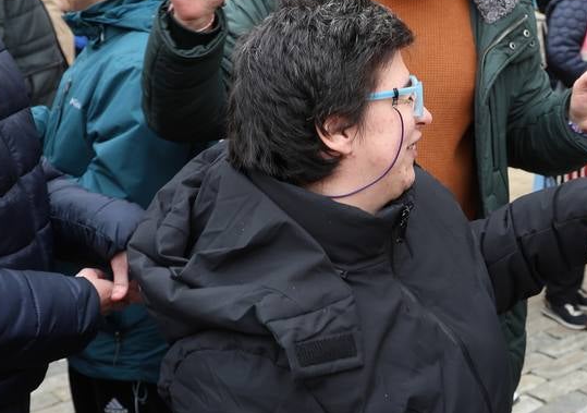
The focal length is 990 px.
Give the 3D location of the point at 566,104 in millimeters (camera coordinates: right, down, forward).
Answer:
(762, -285, 2696)

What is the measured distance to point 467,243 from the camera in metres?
1.97

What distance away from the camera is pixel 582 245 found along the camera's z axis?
214 centimetres

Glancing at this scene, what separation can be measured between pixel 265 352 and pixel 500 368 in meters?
0.50

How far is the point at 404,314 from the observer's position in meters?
1.72

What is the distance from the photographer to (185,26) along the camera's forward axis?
2.30 m

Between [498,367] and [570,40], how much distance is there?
356cm

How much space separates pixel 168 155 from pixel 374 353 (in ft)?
4.04

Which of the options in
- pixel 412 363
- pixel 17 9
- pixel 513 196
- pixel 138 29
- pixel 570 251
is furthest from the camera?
pixel 513 196

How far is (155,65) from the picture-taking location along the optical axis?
7.73ft

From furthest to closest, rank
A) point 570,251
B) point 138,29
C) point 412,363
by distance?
point 138,29
point 570,251
point 412,363

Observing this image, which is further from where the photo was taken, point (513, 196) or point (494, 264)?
point (513, 196)

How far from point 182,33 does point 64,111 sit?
69cm

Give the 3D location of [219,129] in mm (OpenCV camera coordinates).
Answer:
(-185, -198, 2562)

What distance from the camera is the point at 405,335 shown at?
66.9 inches

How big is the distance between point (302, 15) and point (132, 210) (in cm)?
84

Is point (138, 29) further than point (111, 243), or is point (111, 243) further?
point (138, 29)

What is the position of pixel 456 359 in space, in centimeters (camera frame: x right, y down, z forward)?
(29, 27, 174)

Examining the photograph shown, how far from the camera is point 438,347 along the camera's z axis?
173 cm

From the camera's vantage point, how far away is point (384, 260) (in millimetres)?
1769

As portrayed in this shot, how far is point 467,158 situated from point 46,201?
3.89ft

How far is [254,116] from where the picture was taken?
174 centimetres
